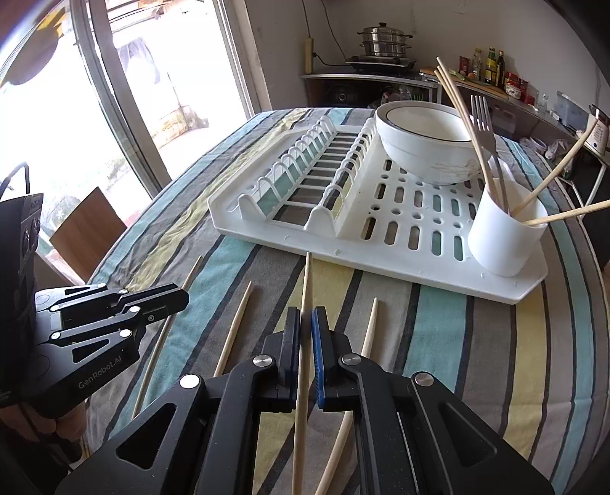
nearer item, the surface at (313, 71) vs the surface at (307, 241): surface at (307, 241)
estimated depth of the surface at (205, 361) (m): 0.166
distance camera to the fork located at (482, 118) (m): 0.142
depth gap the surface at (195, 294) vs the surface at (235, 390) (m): 0.149
